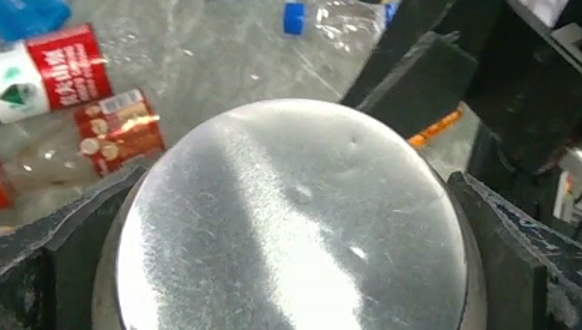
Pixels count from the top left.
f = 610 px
the point at 324,202 camera depth: 9.7 centimetres
the point at 433,119 camera depth: 19.9 centimetres
the point at 61,301 camera depth: 10.0 centimetres
